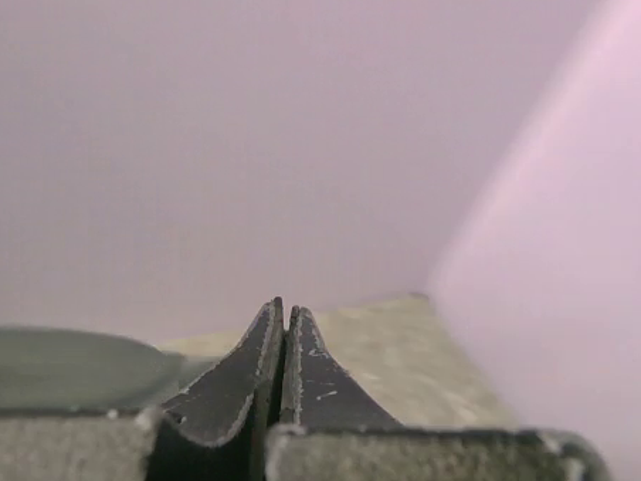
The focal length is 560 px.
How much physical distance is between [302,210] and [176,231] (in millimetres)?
163

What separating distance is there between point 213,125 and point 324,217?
229 millimetres

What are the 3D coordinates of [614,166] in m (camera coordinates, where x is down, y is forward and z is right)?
(-0.105, 0.792, 0.419)

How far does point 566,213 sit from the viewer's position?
0.86 metres

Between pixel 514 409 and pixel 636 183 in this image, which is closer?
pixel 636 183

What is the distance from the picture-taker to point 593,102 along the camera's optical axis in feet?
2.67

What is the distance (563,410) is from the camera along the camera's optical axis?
0.88 metres

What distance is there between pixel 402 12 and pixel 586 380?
0.61 m

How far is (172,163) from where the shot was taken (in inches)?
22.40

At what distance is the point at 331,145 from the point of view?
0.65 m

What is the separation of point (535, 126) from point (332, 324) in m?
0.44

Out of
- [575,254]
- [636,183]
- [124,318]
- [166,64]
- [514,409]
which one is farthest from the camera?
[514,409]

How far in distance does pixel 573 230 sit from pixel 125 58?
683 mm

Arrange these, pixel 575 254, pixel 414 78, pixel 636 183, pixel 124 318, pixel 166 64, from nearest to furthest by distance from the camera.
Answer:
pixel 166 64 → pixel 414 78 → pixel 124 318 → pixel 636 183 → pixel 575 254

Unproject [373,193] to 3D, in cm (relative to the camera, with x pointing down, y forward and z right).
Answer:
(-6.2, 74.9, 7.1)

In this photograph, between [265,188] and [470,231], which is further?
[470,231]

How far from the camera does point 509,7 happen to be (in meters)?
0.63

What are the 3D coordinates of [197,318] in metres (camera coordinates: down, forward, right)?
(0.109, 0.771, -0.171)

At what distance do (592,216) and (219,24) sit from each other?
2.016ft

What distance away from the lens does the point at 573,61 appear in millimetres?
747

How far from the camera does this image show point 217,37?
0.50 m

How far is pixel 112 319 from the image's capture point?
0.69 meters

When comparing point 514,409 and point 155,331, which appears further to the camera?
point 514,409
